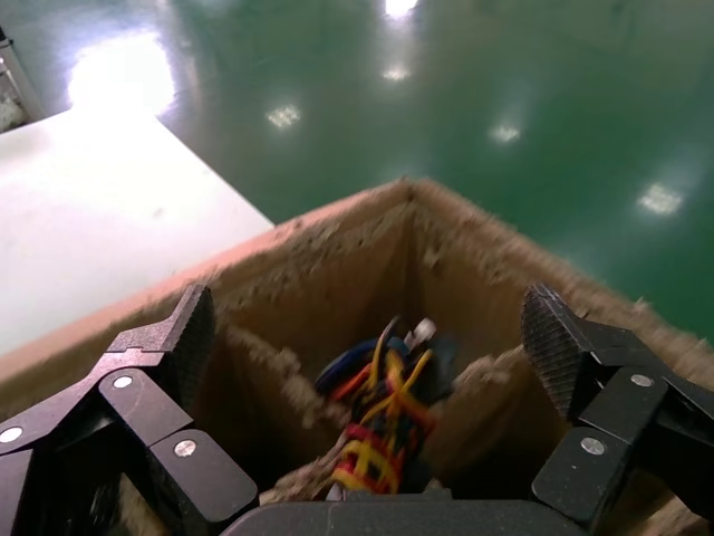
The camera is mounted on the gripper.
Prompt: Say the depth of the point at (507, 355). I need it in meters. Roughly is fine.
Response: 0.19 meters.

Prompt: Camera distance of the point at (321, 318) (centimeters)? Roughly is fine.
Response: 24 centimeters.

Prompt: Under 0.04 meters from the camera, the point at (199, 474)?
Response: No.

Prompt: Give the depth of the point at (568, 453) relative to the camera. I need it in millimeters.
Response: 79 millimeters.

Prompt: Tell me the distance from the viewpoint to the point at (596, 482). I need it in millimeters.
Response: 74 millimeters.

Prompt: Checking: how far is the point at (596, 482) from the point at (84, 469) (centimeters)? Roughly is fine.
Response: 9 centimeters.

